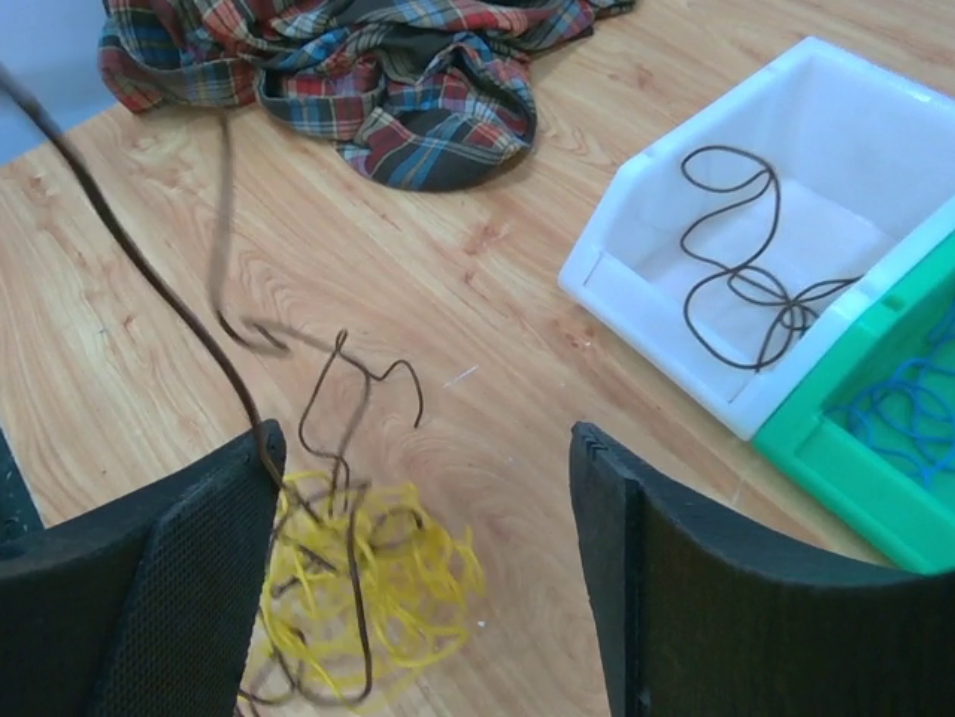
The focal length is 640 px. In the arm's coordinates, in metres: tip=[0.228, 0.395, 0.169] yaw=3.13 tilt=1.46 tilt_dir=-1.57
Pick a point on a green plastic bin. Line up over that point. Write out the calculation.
Green plastic bin: at (940, 526)
Spot straight below the gripper: (479, 602)
Offset right in the image ≈ 0.172 m
Offset up in the image ≈ 0.010 m
Image right, in the arm's axes = (cos(yaw), sin(yaw)) = (cos(3.13), sin(3.13)) = (-1.000, 0.012)
Image up, in the arm's axes = (-sin(yaw), cos(yaw)) = (-0.012, -1.000)
Move = offset right × image right + offset up × image up = 0.172 × (-1.000, 0.012) + 0.010 × (-0.012, -1.000) = (-0.172, -0.008) m
Goal = tip + move = (0.228, 0.395) + (-0.172, -0.008) = (0.056, 0.387) m
Distance to move = √((-0.172)² + (-0.008)²) = 0.172 m
Already lined up (within 0.02 m)? 0.172 ≥ 0.02, so no
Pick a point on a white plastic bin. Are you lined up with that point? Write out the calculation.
White plastic bin: at (884, 153)
Spot straight below the gripper: (479, 602)
Offset right in the image ≈ 0.217 m
Offset up in the image ≈ 0.202 m
Image right, in the arm's axes = (cos(yaw), sin(yaw)) = (cos(3.13), sin(3.13)) = (-1.000, 0.012)
Image up, in the arm's axes = (-sin(yaw), cos(yaw)) = (-0.012, -1.000)
Move = offset right × image right + offset up × image up = 0.217 × (-1.000, 0.012) + 0.202 × (-0.012, -1.000) = (-0.219, -0.199) m
Goal = tip + move = (0.228, 0.395) + (-0.219, -0.199) = (0.009, 0.196) m
Distance to move = √((-0.219)² + (-0.199)²) = 0.296 m
Lined up (within 0.02 m)? 0.296 ≥ 0.02, so no
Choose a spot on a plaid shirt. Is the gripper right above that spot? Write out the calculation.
Plaid shirt: at (391, 75)
Spot straight below the gripper: (479, 602)
Offset right in the image ≈ -0.049 m
Offset up in the image ≈ 0.327 m
Image right, in the arm's axes = (cos(yaw), sin(yaw)) = (cos(3.13), sin(3.13)) = (-1.000, 0.012)
Image up, in the arm's axes = (-sin(yaw), cos(yaw)) = (-0.012, -1.000)
Move = offset right × image right + offset up × image up = -0.049 × (-1.000, 0.012) + 0.327 × (-0.012, -1.000) = (0.045, -0.328) m
Goal = tip + move = (0.228, 0.395) + (0.045, -0.328) = (0.273, 0.067) m
Distance to move = √(0.045² + (-0.328)²) = 0.331 m
Lined up (within 0.02 m)? 0.331 ≥ 0.02, so no
